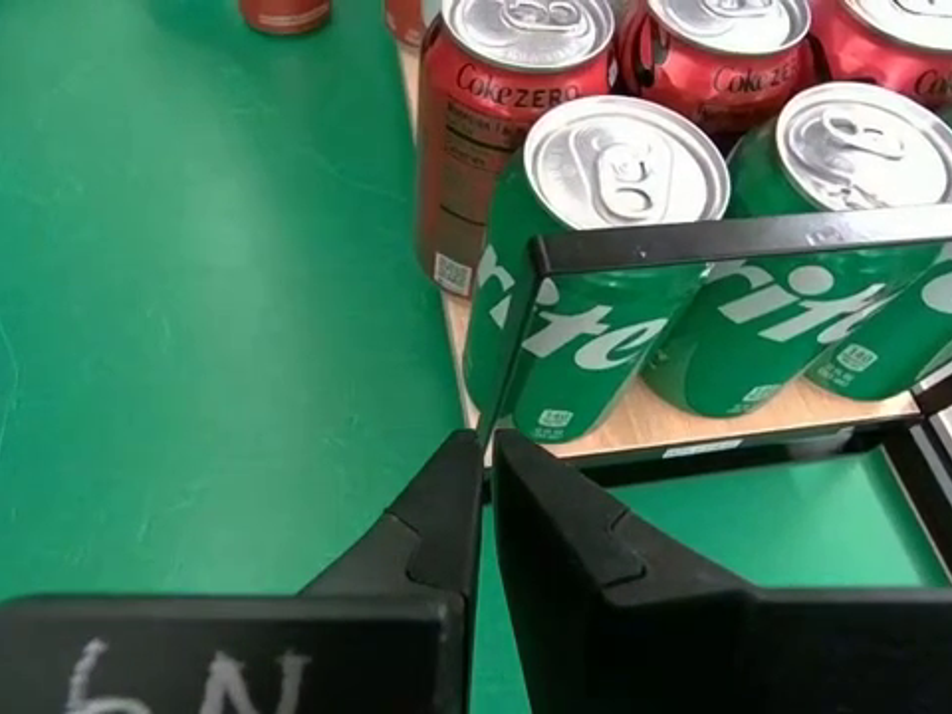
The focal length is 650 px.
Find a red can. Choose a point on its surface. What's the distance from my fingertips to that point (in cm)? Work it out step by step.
Where the fingertips would meet: pixel (499, 462), depth ≈ 10.9 cm
Red can: pixel (707, 50), depth ≈ 19.7 cm
Forward = object depth − fingertip depth = 19.7 − 10.9 = 8.8 cm
Right of the fingertips ≈ 7.3 cm
Down from the fingertips ≈ -11.1 cm
Distance = √(forward² + right² + down²) = √(8.8² + 7.3² + (-11.1)²) = 15.9 cm
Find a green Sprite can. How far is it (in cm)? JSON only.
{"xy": [613, 167], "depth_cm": 16.7}
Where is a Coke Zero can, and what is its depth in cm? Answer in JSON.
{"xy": [905, 46], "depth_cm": 20.4}
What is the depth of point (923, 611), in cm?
3.5
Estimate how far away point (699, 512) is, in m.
0.295
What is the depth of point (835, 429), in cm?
27.8
